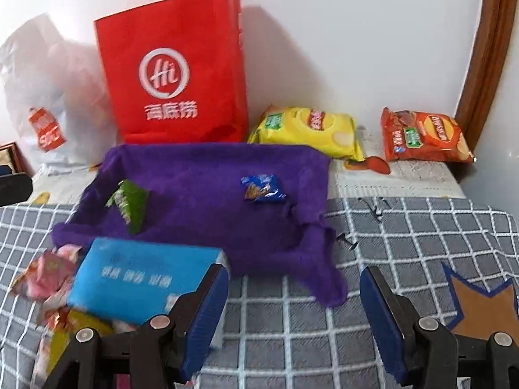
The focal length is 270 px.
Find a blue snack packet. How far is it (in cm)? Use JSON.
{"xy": [263, 188], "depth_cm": 35.9}
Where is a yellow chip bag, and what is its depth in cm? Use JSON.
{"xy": [307, 127], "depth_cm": 44.4}
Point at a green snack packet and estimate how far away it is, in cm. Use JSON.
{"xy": [129, 201], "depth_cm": 29.2}
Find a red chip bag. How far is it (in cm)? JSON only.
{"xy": [425, 136], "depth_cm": 45.4}
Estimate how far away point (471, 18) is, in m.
0.356
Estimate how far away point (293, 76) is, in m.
0.468
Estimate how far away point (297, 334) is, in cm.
23.7
